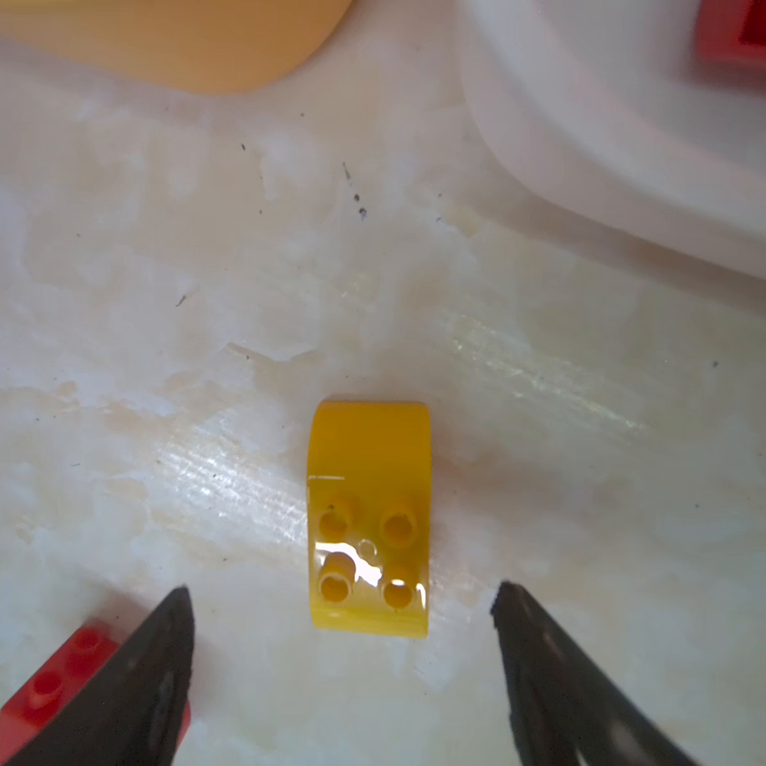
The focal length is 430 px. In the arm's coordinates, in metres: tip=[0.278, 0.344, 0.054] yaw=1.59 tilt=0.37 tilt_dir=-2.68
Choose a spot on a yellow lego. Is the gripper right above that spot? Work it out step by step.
Yellow lego: at (367, 524)
Where the gripper would land: (349, 567)
Offset right in the image ≈ 0.004 m
Offset up in the image ≈ 0.011 m
Image right, in the arm's axes = (cos(yaw), sin(yaw)) = (cos(1.59), sin(1.59)) = (-0.019, 1.000)
Image up, in the arm's axes = (-sin(yaw), cos(yaw)) = (-1.000, -0.019)
Move = offset right * image right + offset up * image up = 0.004 * (-0.019, 1.000) + 0.011 * (-1.000, -0.019) = (-0.011, 0.004) m
Goal = tip + move = (0.278, 0.344) + (-0.011, 0.004) = (0.267, 0.348) m
Length of the move = sqrt((-0.011)^2 + 0.004^2) = 0.012 m
Lined up (within 0.02 m)? 0.012 < 0.02, so yes
